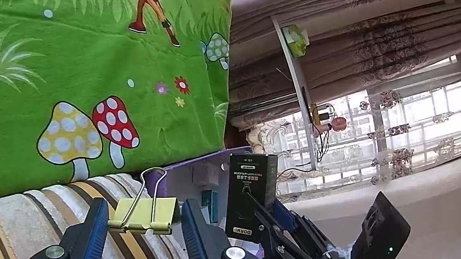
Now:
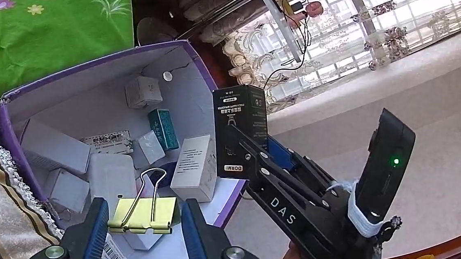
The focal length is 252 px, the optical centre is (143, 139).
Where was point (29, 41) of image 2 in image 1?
[175, 128]
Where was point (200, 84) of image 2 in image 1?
hidden
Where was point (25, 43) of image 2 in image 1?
[173, 129]
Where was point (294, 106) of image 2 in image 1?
[294, 203]
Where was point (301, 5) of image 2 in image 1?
[328, 116]
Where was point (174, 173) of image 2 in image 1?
hidden
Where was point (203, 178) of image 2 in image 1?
hidden
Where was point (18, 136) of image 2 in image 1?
hidden
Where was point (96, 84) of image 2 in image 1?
hidden
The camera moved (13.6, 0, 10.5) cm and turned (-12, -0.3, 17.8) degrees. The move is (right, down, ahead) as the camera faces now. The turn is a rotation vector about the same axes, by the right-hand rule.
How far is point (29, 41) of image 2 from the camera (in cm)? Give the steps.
Match in image 1: (175, 128)
Lens distortion: too large to triangulate
Estimated depth ≈ 21.0 cm
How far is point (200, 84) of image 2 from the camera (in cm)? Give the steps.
Match in image 1: hidden, so can't triangulate
Estimated depth ≈ 40.0 cm
